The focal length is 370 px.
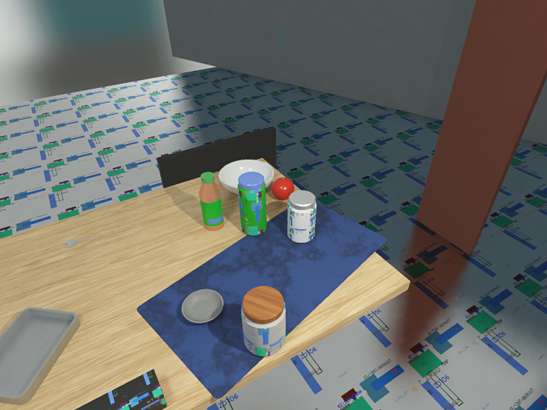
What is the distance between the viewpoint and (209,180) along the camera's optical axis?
84.7 centimetres

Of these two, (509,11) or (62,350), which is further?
(509,11)

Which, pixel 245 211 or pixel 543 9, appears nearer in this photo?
pixel 245 211

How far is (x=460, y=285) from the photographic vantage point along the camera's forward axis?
1.945 meters

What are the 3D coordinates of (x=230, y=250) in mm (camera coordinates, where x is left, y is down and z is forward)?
(100, 107, 865)

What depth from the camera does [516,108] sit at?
1644mm

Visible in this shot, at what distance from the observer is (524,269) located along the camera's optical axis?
2.027 m

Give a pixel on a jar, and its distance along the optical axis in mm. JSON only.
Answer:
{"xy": [252, 203], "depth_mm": 841}

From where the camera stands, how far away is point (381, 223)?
2365mm

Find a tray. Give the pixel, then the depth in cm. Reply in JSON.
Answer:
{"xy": [28, 353], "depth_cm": 65.7}

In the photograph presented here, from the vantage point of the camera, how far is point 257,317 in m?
0.588

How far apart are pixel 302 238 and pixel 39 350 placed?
22.08 inches

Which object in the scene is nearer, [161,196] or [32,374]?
[32,374]

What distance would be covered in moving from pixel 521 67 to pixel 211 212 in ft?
4.982

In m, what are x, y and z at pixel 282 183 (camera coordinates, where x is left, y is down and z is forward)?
(-0.025, -0.059, 0.990)

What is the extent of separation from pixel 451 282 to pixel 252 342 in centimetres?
166.5

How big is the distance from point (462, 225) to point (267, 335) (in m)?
1.842

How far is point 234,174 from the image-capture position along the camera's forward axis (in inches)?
43.49

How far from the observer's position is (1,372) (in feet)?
2.064
